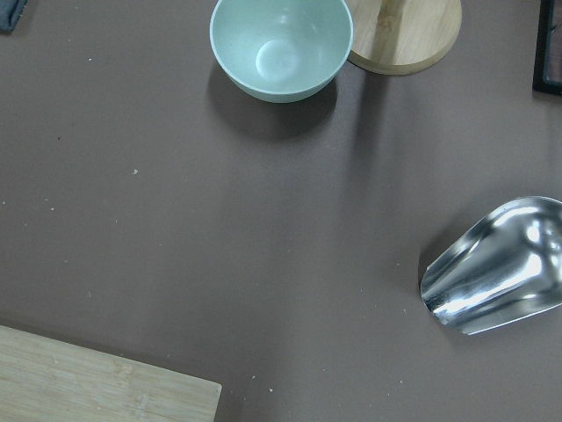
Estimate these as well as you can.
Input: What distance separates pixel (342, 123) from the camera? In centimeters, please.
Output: 41.7 centimeters.
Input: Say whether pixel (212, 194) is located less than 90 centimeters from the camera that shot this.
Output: Yes.
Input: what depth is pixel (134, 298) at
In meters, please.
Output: 0.382 meters.
